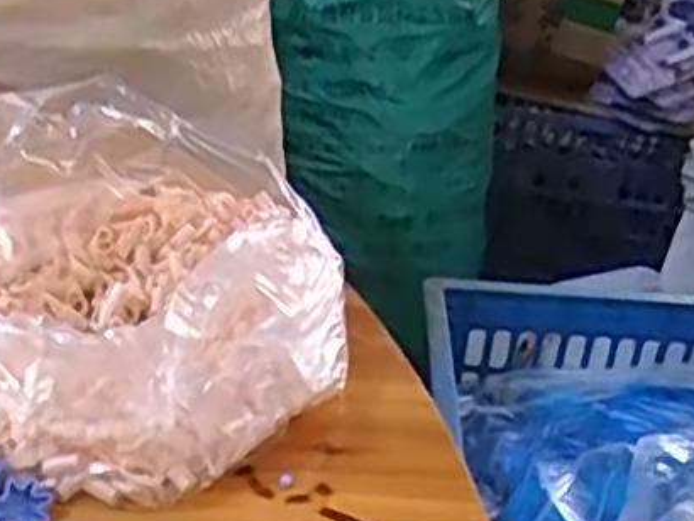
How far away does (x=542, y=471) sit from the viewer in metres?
1.11

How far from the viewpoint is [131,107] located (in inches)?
20.58

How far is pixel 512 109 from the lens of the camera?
191.5 cm

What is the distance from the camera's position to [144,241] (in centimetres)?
51.8

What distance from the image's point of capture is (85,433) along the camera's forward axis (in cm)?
36.7

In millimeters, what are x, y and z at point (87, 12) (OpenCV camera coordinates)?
(-192, -181, 803)

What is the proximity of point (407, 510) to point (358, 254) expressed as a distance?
4.140 feet

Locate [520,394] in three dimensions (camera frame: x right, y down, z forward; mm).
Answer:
(210, 164, 1282)

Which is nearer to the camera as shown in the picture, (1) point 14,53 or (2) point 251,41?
(1) point 14,53

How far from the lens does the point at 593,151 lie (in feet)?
7.03

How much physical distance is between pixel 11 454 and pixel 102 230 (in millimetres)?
165

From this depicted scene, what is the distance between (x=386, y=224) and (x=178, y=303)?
3.937 ft

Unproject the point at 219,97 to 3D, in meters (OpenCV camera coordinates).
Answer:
(-0.107, -0.135, 0.906)

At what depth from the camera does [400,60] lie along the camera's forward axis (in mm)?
1580

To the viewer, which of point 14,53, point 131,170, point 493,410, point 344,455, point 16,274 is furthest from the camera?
point 493,410

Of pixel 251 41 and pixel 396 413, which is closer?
pixel 396 413

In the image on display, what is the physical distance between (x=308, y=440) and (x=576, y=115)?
1624mm

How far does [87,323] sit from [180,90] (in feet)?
1.42

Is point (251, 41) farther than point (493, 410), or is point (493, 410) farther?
point (493, 410)

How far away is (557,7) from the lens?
6.075 ft

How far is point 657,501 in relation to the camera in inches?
38.64

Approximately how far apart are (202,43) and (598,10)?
1.12 meters

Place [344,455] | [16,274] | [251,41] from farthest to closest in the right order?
[251,41] > [16,274] > [344,455]
